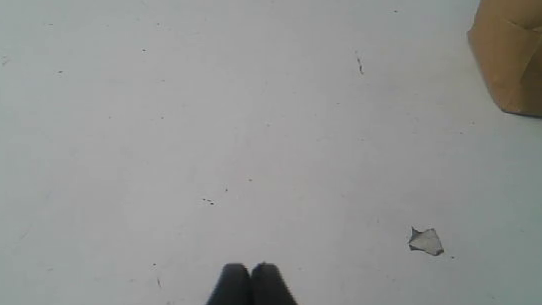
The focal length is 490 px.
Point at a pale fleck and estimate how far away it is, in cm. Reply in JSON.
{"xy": [426, 241], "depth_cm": 30.3}
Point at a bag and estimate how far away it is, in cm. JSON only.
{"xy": [524, 41], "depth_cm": 36.9}
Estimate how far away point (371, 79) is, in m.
0.438
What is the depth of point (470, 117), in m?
0.401
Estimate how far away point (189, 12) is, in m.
0.523
